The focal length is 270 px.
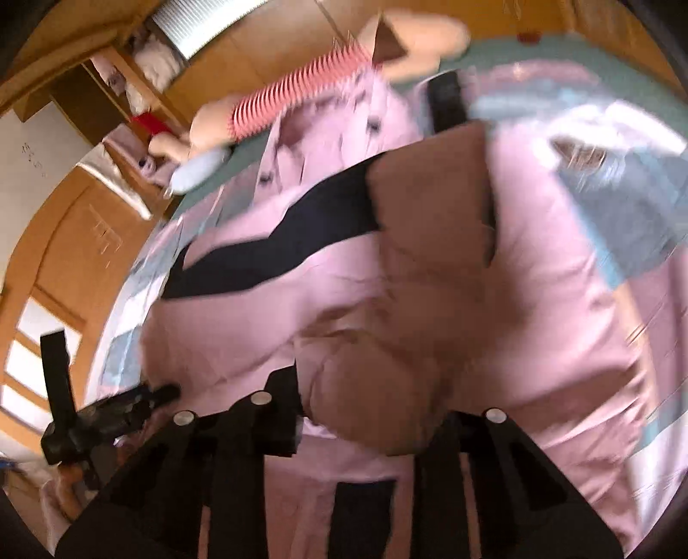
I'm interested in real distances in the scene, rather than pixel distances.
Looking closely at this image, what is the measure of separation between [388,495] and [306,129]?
0.52 meters

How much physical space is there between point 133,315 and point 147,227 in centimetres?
42.4

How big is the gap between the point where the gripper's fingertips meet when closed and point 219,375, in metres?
0.12

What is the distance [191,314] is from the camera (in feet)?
0.72

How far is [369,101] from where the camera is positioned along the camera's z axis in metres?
0.29

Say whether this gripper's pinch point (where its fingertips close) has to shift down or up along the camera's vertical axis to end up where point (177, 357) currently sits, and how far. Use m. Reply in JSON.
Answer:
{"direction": "down", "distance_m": 0.037}

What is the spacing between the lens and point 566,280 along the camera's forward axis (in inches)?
4.86

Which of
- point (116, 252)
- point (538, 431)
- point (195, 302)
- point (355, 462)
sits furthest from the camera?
point (116, 252)

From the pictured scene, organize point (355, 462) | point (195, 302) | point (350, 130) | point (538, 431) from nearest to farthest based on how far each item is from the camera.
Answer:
point (538, 431) → point (355, 462) → point (195, 302) → point (350, 130)

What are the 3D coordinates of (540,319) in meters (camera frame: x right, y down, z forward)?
(0.120, 0.023, 0.125)

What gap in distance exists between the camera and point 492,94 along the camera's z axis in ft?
1.11

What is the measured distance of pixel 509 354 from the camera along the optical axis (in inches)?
4.96

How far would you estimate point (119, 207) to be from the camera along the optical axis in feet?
2.25

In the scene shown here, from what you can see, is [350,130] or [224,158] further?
[224,158]

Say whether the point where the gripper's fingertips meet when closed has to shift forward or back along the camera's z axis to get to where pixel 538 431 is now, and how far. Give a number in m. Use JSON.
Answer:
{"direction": "back", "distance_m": 0.036}

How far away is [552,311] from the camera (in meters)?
0.12

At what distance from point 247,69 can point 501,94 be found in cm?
102.2

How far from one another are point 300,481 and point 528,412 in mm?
154

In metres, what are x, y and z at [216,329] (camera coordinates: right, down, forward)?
(-0.104, 0.040, 0.205)

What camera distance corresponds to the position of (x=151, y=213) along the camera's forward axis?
81.1 centimetres

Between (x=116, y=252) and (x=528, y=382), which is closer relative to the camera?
(x=528, y=382)

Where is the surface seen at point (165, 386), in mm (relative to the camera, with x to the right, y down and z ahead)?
(-163, 98, 194)

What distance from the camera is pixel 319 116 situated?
0.44 m

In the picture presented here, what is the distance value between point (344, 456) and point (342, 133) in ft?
1.14

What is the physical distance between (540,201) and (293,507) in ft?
0.93

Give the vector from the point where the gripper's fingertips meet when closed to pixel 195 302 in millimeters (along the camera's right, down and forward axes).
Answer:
(-138, -17, 95)
